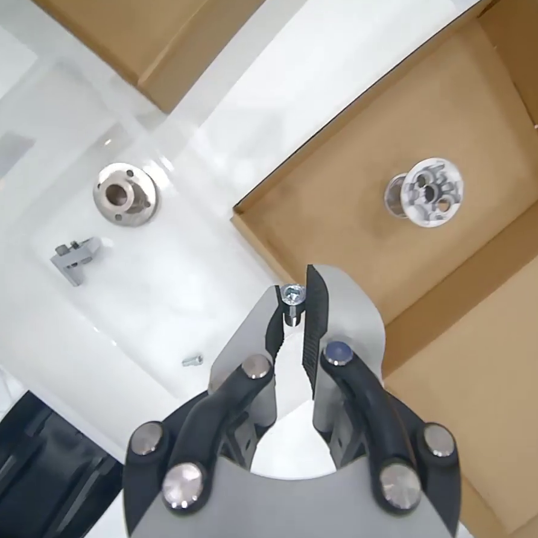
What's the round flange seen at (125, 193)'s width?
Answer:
5.9 cm
